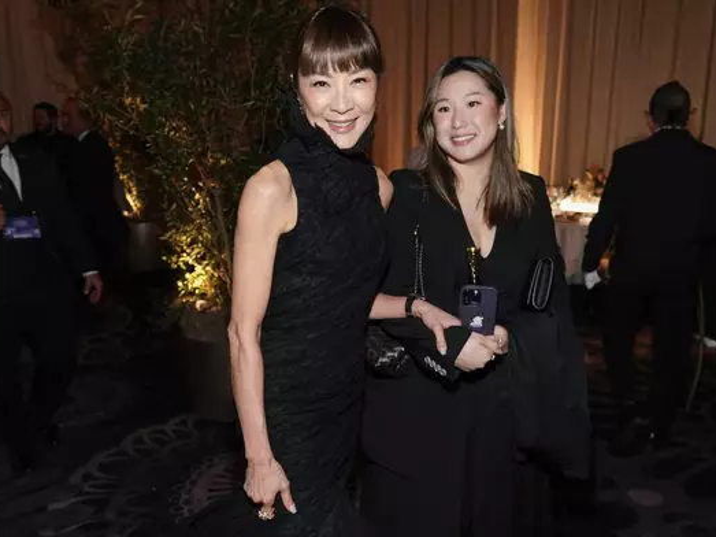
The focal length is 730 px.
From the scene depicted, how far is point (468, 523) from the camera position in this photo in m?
2.06

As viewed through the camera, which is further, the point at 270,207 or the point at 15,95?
the point at 15,95

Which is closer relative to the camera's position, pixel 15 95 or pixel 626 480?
pixel 626 480

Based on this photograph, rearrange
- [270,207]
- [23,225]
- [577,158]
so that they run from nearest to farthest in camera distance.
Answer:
[270,207]
[23,225]
[577,158]

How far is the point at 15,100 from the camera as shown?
796cm

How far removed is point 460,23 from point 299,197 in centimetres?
698

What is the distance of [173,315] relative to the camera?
400 centimetres

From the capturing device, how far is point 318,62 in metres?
1.57

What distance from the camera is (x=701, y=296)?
3.96 meters

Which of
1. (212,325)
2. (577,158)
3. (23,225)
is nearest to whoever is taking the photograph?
(23,225)

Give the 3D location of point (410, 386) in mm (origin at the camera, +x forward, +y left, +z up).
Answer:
(2030, -145, -330)

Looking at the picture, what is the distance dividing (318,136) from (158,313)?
4.42m

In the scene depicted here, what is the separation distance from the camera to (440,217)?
78.6 inches

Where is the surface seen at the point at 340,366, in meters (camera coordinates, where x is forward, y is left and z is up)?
(1.72, 0.04, -0.23)

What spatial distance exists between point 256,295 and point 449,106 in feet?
2.68

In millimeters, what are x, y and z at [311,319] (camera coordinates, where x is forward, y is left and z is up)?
(1636, 104, -115)

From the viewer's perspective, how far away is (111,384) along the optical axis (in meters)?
4.67

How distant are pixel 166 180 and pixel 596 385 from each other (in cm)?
284

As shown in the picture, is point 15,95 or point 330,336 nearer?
point 330,336

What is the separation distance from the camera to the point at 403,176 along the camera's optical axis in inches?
81.7

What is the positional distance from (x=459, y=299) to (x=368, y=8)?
7.17 meters

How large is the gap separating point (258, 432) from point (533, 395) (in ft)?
2.45

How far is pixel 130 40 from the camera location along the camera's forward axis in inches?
136
